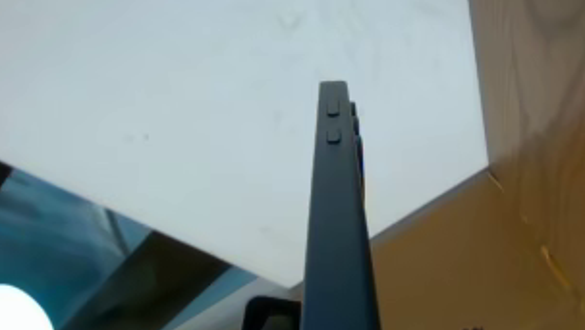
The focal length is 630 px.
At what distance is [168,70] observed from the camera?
0.438 meters

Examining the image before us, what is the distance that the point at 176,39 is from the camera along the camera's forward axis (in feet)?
1.368

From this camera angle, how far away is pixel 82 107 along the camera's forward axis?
1.396 ft

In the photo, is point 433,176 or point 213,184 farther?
point 433,176

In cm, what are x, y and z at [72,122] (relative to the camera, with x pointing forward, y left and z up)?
(43.2, 14.7, 2.8)

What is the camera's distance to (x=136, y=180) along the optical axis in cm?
52.4

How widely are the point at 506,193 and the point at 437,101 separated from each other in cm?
29.0

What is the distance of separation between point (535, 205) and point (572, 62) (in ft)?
1.276

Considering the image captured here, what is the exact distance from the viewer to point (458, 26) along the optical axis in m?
0.554

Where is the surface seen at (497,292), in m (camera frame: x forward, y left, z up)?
(0.840, -0.283, -0.176)

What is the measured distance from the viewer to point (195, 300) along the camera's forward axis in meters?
1.004

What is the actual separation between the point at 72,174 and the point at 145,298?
553 millimetres

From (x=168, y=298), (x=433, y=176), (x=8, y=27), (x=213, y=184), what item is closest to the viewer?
(x=8, y=27)

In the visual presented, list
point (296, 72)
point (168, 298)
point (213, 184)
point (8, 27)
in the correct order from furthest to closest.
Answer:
1. point (168, 298)
2. point (213, 184)
3. point (296, 72)
4. point (8, 27)

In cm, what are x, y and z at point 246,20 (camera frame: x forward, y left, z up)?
(43.1, 3.0, 9.7)

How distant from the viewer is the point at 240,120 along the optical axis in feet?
1.719

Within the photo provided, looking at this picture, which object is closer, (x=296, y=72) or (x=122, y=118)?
(x=122, y=118)

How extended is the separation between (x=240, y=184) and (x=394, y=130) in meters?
0.177

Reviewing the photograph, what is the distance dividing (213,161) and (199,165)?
0.012 meters

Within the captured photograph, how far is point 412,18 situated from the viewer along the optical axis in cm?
51.1

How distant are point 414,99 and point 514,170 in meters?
0.191

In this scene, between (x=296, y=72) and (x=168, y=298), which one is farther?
(x=168, y=298)

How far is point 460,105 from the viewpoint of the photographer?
0.689m
